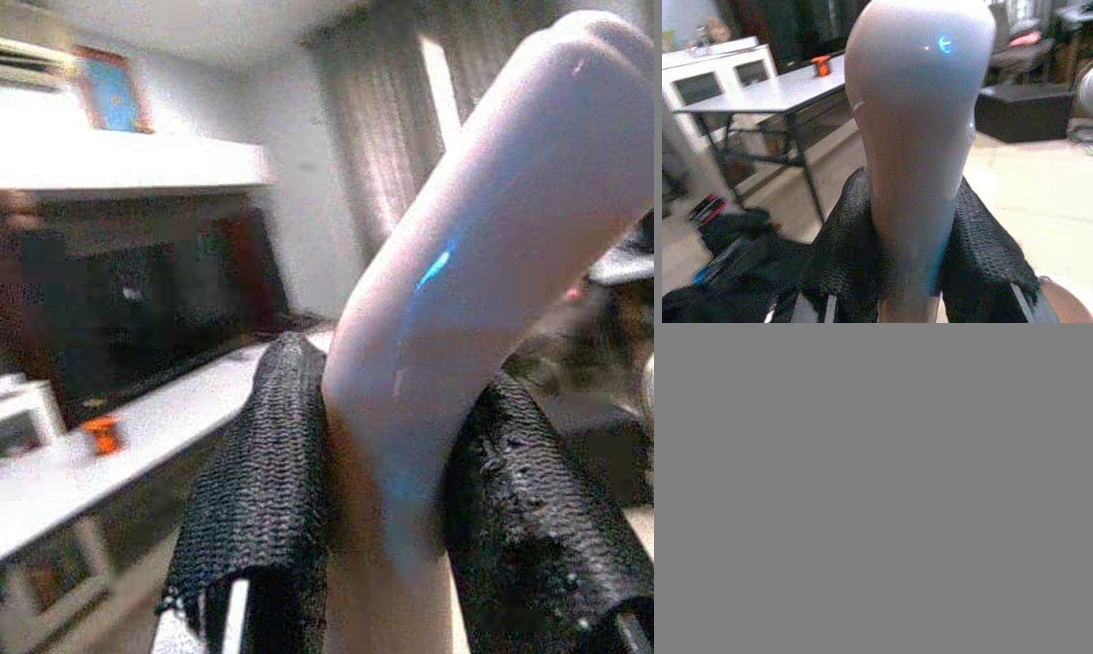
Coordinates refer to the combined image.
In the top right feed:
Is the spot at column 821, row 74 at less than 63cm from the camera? no
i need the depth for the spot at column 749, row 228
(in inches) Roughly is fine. 39in
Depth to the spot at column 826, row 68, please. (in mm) 1229mm
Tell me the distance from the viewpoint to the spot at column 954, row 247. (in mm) 64mm
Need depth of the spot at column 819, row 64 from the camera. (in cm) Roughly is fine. 122cm
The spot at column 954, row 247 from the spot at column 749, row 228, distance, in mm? 1057mm
